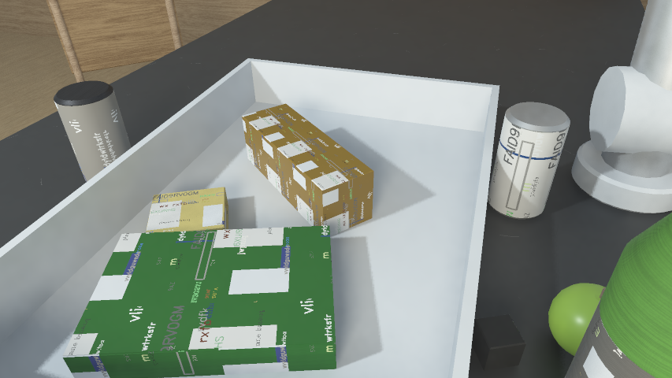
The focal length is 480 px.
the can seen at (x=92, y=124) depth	57 centimeters
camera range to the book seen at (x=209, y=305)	41 centimeters
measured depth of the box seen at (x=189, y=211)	53 centimeters
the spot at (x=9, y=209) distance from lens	59 centimeters
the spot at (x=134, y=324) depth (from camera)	39 centimeters
